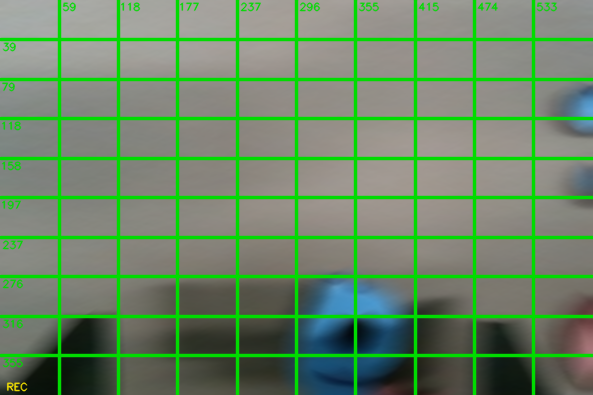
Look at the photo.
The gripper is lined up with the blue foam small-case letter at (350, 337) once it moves fourteen millimetres to the right and four millimetres up.
